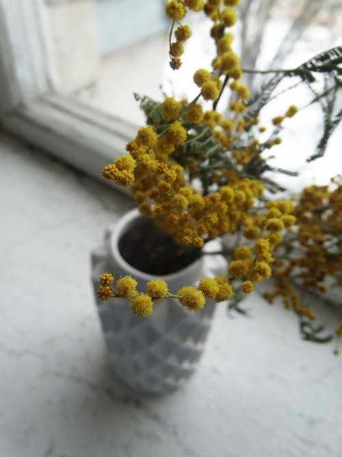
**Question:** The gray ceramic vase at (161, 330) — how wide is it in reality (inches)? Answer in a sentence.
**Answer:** A gripper closing on the gray ceramic vase at (161, 330) needs an opening of about 2.8 in.

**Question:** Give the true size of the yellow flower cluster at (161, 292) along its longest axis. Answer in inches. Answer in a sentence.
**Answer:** The length of the yellow flower cluster at (161, 292) is about 2.3 in.

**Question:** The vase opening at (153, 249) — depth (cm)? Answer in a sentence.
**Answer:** Relative to the camera, the vase opening at (153, 249) sits at a depth of 40.4 cm.

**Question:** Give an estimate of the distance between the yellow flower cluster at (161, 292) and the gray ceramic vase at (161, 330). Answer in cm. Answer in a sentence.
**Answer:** Between the yellow flower cluster at (161, 292) and the gray ceramic vase at (161, 330), the distance is 10.4 cm.

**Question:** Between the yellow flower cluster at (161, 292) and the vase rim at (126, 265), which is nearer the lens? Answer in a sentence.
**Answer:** Between the vase rim at (126, 265) and the yellow flower cluster at (161, 292), the one closer to the camera is the yellow flower cluster.

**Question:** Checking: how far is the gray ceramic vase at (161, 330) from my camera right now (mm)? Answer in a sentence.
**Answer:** Measured from the camera, the gray ceramic vase at (161, 330) is 363 mm away.

